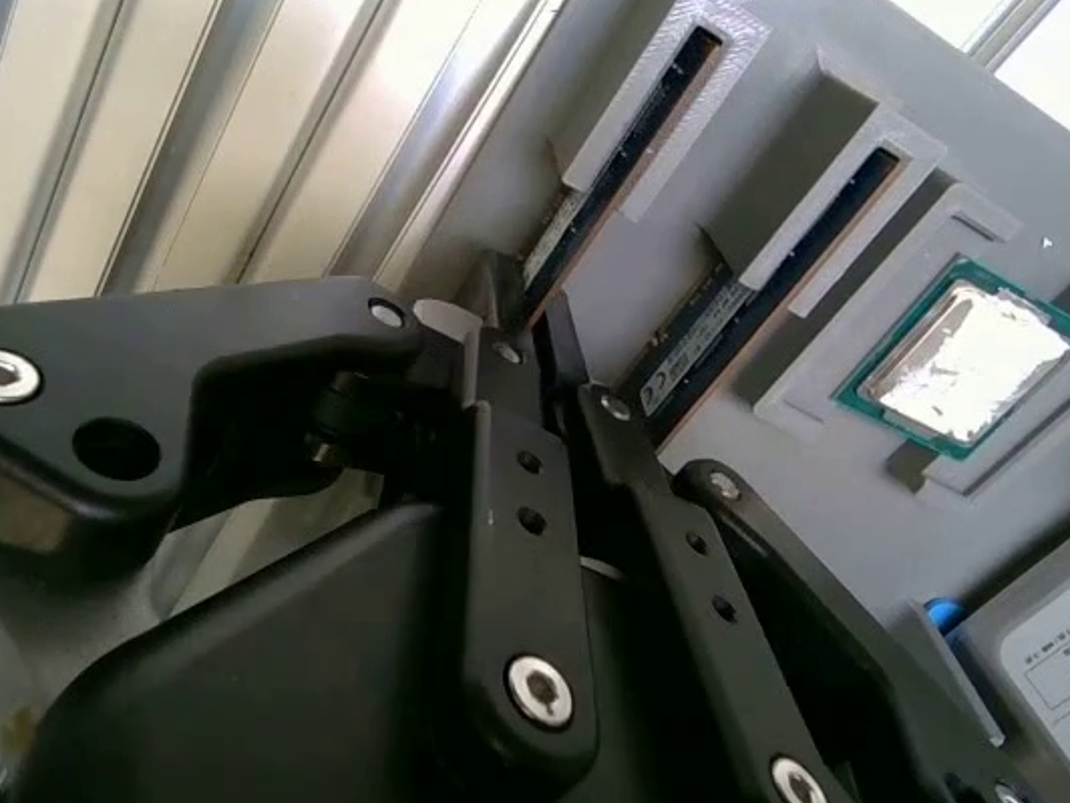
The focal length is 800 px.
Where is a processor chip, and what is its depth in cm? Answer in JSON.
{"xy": [962, 355], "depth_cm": 15.6}
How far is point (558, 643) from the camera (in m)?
0.069
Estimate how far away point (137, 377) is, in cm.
7.4
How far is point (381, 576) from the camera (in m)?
0.076
